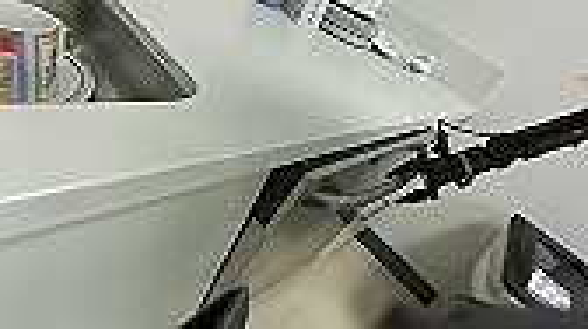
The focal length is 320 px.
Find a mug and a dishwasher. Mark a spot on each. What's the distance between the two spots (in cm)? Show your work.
Mug: pixel (26, 78), depth: about 40.5 cm
Dishwasher: pixel (285, 211), depth: about 57.7 cm
Offset across the image: about 38.0 cm
Depth offset = 57.7 - 40.5 = 17.2 cm
Distance = sqrt(offset across the image^2 + depth offset^2) = sqrt(38.0^2 + 17.2^2) = 41.7 cm
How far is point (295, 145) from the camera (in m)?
0.422
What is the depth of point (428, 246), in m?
1.513
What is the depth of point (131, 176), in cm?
26.0
